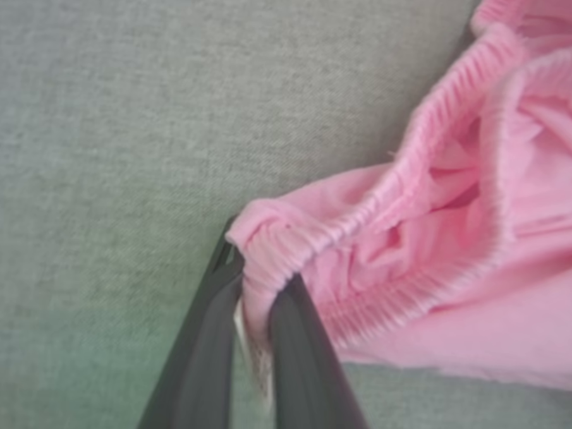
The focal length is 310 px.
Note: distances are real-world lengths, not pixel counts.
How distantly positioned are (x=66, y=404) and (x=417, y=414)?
0.12 metres

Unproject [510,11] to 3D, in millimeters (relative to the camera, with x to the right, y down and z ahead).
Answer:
(92, -83, 131)

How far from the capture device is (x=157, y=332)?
9.5cm

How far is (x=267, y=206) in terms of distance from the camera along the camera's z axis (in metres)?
0.10

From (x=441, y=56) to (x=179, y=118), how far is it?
0.11m

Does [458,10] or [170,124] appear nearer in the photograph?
[170,124]

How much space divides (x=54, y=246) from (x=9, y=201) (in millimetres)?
21

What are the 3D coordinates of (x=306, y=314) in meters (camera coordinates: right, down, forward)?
(0.004, 0.022, 0.071)

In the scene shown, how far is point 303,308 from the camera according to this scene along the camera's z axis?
0.07m

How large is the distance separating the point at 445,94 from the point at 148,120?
0.10 metres

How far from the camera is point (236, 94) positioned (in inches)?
4.14

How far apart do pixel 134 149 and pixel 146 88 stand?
0.02 meters

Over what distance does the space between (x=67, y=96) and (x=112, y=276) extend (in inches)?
2.45

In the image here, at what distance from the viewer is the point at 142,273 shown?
0.09 m

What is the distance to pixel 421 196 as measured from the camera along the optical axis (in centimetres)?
11.5

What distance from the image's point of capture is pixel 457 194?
116 mm

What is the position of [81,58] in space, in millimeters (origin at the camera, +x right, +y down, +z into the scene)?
(-70, -54, 93)

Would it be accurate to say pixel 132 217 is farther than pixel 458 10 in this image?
No

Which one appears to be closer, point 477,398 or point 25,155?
point 25,155

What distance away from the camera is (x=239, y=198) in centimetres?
10.3

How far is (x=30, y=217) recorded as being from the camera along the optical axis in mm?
86
